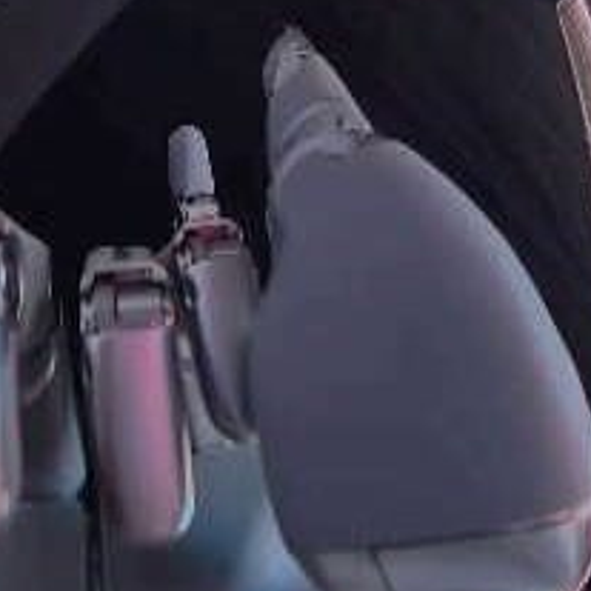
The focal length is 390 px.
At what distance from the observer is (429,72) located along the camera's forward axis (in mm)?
1065

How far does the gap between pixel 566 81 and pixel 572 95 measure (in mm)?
71

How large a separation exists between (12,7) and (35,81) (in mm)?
76

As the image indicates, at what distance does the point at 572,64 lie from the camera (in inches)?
66.71

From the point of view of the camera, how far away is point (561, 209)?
47.86 inches

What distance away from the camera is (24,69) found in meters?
0.215

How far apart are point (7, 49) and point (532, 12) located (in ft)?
7.666

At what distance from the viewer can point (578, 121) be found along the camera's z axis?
1.508m

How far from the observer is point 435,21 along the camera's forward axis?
1154 millimetres

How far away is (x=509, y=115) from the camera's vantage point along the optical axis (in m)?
1.210

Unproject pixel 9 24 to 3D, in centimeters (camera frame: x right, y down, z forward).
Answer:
(-18.0, -12.7, 17.3)

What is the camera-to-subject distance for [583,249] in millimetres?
1232

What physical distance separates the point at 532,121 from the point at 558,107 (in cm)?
34.7

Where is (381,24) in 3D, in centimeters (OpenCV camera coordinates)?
(26.5, -65.2, 102.4)

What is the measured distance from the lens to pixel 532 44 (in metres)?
1.489

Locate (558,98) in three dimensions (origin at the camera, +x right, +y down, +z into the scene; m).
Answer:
(1.253, -0.696, 1.457)
